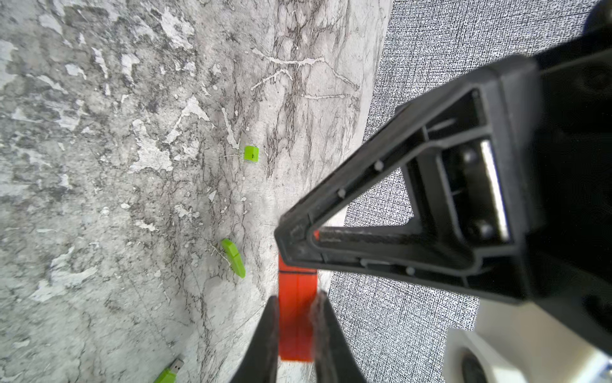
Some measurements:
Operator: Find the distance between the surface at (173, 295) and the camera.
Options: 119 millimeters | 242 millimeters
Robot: 242 millimeters
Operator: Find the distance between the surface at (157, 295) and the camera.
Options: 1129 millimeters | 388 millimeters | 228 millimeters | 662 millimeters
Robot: 228 millimeters
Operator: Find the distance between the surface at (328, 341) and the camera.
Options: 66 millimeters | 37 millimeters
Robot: 66 millimeters
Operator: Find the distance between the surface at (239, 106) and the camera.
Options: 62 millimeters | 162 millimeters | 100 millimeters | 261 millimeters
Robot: 261 millimeters
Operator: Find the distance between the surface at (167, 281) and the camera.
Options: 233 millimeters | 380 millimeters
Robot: 233 millimeters
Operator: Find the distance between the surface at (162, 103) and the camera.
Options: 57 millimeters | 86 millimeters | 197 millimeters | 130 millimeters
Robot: 197 millimeters
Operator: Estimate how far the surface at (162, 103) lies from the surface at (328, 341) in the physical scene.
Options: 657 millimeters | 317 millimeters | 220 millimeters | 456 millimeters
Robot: 220 millimeters
